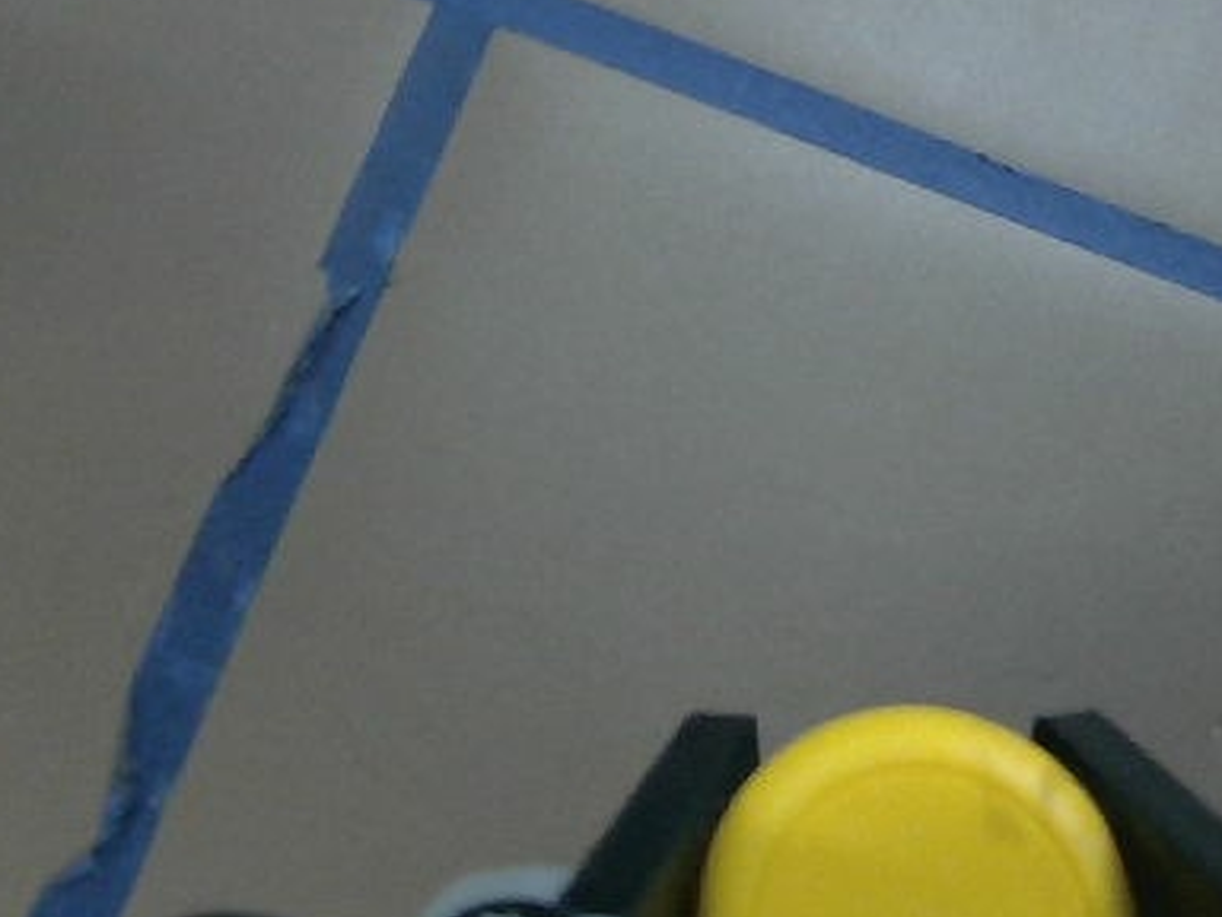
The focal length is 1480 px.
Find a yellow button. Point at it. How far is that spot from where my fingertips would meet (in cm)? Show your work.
Where the fingertips would meet: pixel (888, 788), depth ≈ 16.0 cm
Yellow button: pixel (918, 867), depth ≈ 11.7 cm
Forward = object depth - fingertip depth = 11.7 - 16.0 = -4.3 cm
Right of the fingertips ≈ -0.1 cm
Down from the fingertips ≈ -0.9 cm
Straight-line distance = sqrt(forward^2 + right^2 + down^2) = sqrt((-4.3)^2 + (-0.1)^2 + (-0.9)^2) = 4.4 cm
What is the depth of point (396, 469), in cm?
20.4
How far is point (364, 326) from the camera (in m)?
0.210
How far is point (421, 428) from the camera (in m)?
0.207
